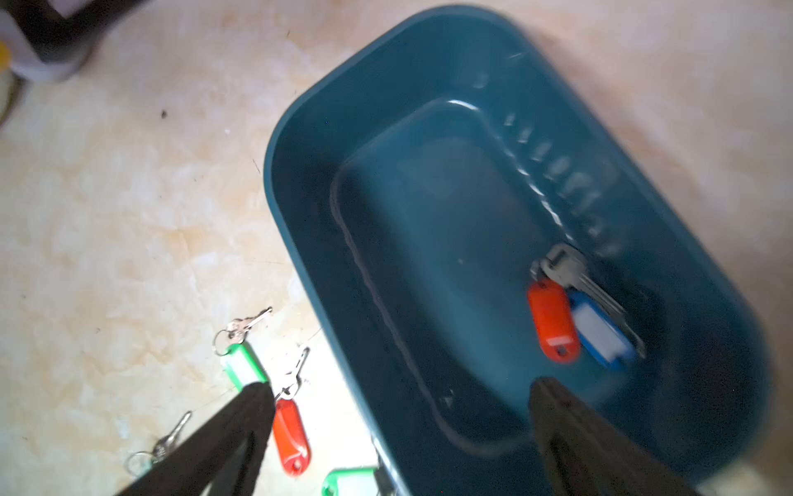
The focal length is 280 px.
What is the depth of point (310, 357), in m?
0.209
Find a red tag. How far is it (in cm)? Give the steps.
Location: (550, 319)
Opposite edges: (535, 326), (571, 316)
Apparent size = sqrt((571 - 535)^2 + (326 - 316)^2) = 37 px
Physical size ≈ 2.2 cm
Depth = focal length * physical size / apparent size = 280 * 2.2 / 37 = 16.6 cm
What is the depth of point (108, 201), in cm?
26.8
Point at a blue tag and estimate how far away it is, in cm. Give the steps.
Location: (601, 332)
Opposite edges: (583, 344), (610, 319)
Apparent size = sqrt((610 - 583)^2 + (344 - 319)^2) = 37 px
Physical size ≈ 2.2 cm
Depth = focal length * physical size / apparent size = 280 * 2.2 / 37 = 16.6 cm
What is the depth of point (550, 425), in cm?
8.1
